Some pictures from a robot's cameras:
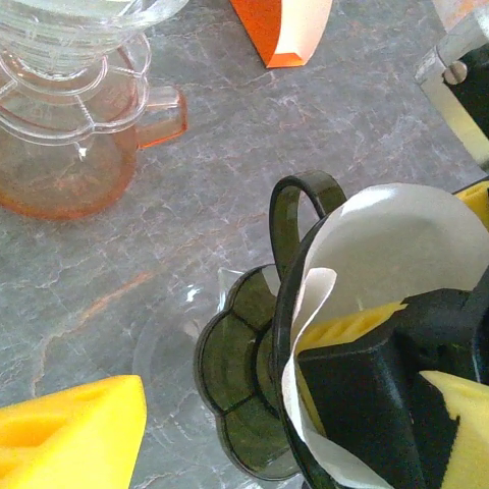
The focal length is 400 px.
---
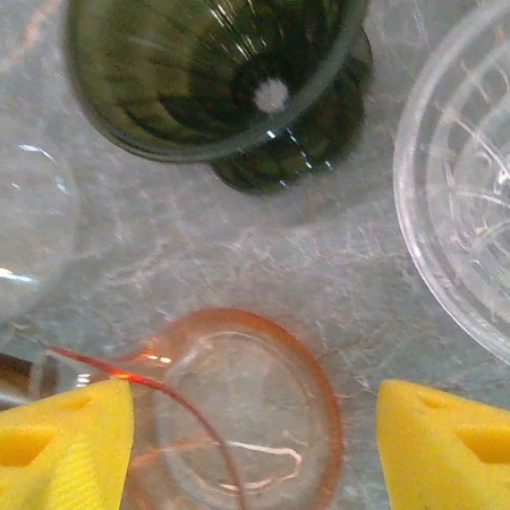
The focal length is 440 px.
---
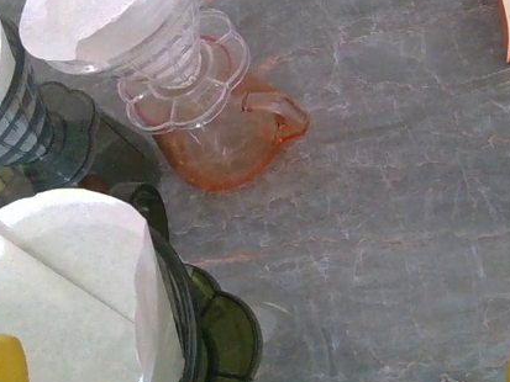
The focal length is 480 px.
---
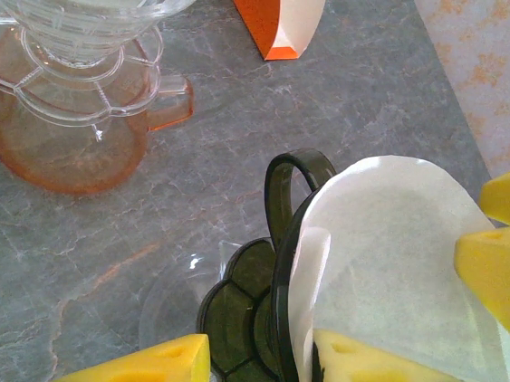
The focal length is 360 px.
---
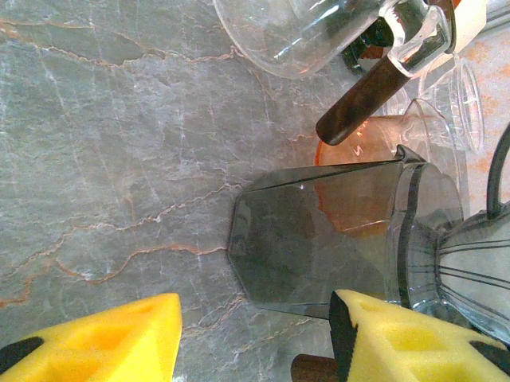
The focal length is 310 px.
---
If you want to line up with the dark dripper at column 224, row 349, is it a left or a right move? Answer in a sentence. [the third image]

I'd say left.

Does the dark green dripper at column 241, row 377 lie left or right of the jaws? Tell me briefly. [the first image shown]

Hmm, left.

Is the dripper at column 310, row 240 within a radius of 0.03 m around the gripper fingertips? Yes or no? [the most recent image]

No

